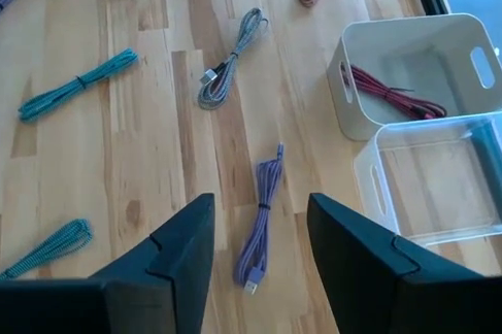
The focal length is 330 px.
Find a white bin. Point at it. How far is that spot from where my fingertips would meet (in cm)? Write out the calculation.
Where the fingertips would meet: pixel (266, 206), depth ≈ 10.9 cm
White bin: pixel (411, 51), depth ≈ 48.6 cm
Forward = object depth - fingertip depth = 48.6 - 10.9 = 37.7 cm
Right of the fingertips ≈ 25.0 cm
Down from the fingertips ≈ -16.3 cm
Total distance = √(forward² + right² + down²) = √(37.7² + 25.0² + (-16.3)²) = 48.1 cm
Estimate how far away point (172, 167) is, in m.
0.432
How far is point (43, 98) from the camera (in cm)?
43.5
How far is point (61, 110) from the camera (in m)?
0.443
